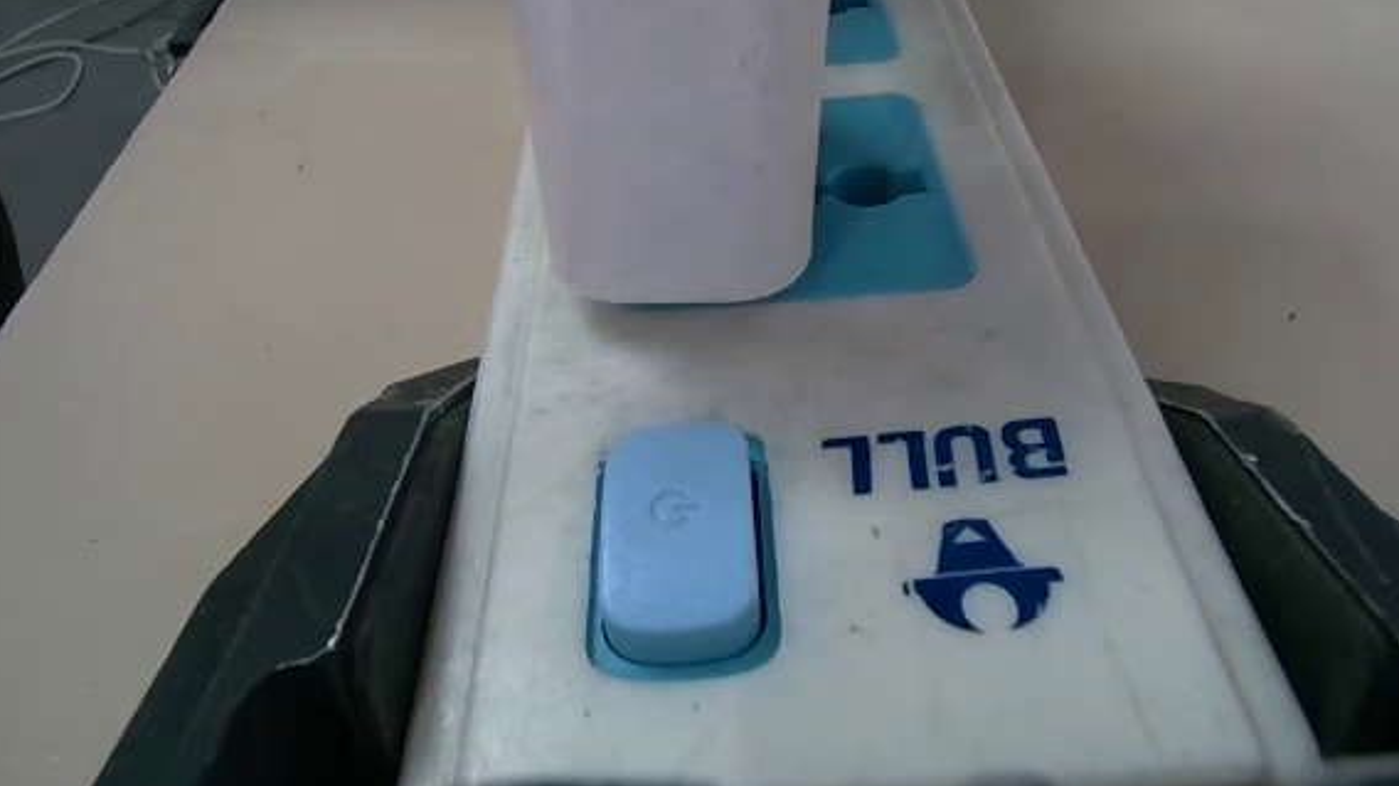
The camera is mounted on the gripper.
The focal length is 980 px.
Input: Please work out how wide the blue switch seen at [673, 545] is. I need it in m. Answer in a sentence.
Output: From the image, the width of the blue switch seen at [673, 545] is estimated at 0.011 meters.
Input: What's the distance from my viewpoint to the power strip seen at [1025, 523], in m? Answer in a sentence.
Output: From the viewpoint of this photo, the power strip seen at [1025, 523] is 0.069 meters away.
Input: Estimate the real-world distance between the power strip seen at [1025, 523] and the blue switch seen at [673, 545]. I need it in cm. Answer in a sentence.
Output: The 3D distance between the power strip seen at [1025, 523] and the blue switch seen at [673, 545] comes to 2.5 centimeters.
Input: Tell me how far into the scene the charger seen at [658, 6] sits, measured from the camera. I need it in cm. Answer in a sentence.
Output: In this image, the depth of the charger seen at [658, 6] is roughly 7.0 centimeters.
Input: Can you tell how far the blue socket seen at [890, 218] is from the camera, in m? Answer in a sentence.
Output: The blue socket seen at [890, 218] is at a depth of 0.094 meters.
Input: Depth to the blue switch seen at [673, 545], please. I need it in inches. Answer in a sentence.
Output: From the viewpoint of this photo, the blue switch seen at [673, 545] is 2.7 inches away.
